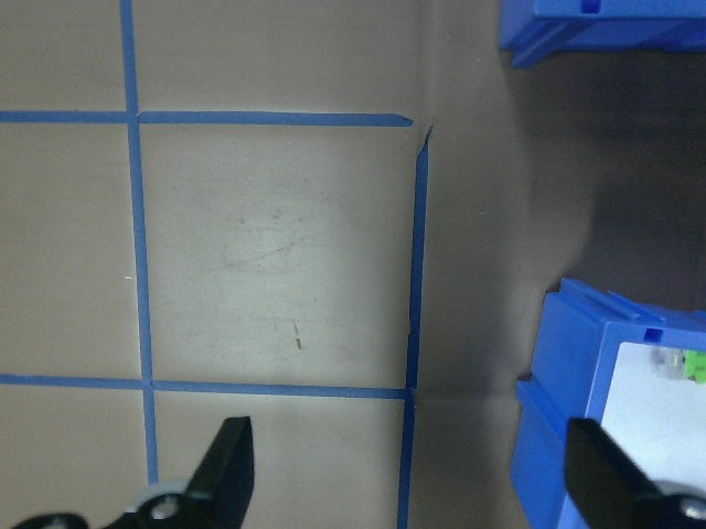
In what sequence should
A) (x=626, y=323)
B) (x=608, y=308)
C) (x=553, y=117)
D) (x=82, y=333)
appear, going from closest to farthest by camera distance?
(x=626, y=323) → (x=608, y=308) → (x=553, y=117) → (x=82, y=333)

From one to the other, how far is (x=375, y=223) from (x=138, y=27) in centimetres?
24.9

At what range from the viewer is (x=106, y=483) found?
49.1cm

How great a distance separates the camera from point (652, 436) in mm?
453

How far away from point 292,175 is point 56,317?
0.25 meters

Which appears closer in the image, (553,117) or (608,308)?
(608,308)

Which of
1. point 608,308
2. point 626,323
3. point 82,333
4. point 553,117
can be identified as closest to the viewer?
point 626,323

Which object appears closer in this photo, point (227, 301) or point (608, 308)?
point (608, 308)

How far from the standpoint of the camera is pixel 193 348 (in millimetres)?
461

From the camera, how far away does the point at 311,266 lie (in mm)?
443

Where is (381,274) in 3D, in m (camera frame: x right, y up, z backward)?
(0.020, -0.009, -0.442)

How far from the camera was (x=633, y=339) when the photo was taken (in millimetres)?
323

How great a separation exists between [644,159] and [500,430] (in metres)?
0.26

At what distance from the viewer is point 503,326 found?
447 millimetres

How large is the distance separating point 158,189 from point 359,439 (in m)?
0.29

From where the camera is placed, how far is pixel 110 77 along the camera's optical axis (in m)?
0.42

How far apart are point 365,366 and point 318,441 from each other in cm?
8.6

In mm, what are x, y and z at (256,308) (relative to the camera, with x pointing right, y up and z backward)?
(-90, -38, -452)

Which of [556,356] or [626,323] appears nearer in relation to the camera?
[626,323]

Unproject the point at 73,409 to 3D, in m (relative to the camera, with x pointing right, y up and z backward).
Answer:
(-0.266, -0.135, -0.477)

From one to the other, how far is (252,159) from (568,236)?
27.4cm

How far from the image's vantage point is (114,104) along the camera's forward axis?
0.42 metres

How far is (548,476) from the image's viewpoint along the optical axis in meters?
0.39
